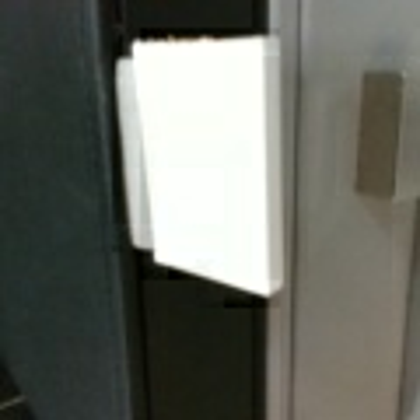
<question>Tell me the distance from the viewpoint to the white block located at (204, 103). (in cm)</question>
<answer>9.2 cm</answer>
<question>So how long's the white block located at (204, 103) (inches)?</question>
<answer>1.7 in</answer>
